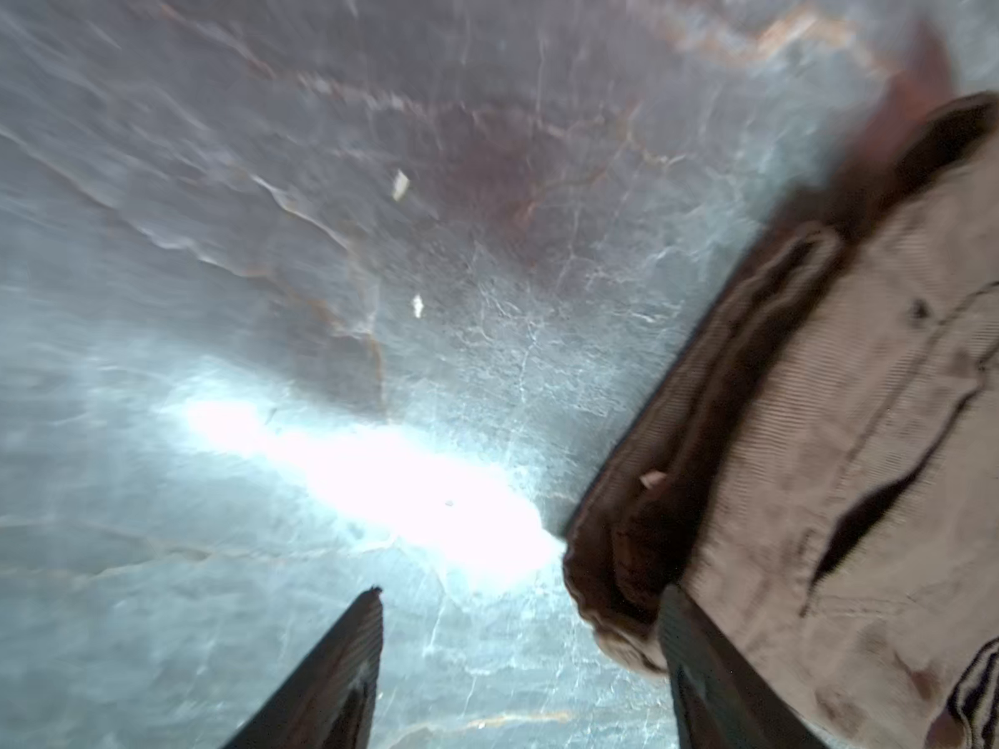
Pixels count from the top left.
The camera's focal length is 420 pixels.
[INFO] offset from gripper axis to the trousers at (867, 422): Right by 12.4 centimeters and up by 0.6 centimeters
